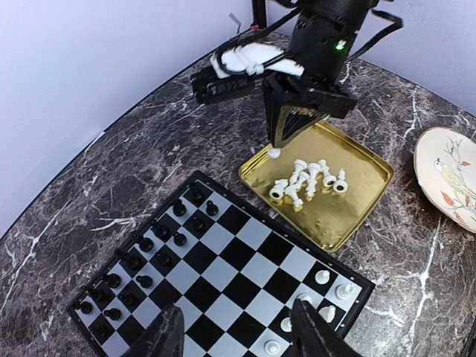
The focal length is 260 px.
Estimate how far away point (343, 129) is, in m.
0.395
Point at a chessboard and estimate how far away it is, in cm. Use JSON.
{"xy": [209, 256], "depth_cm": 29.3}
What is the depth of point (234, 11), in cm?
60.9
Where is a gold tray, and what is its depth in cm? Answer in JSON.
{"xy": [328, 219], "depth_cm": 31.2}
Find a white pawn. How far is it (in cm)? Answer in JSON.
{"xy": [277, 193], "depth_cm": 33.1}
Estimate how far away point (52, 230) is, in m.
0.357
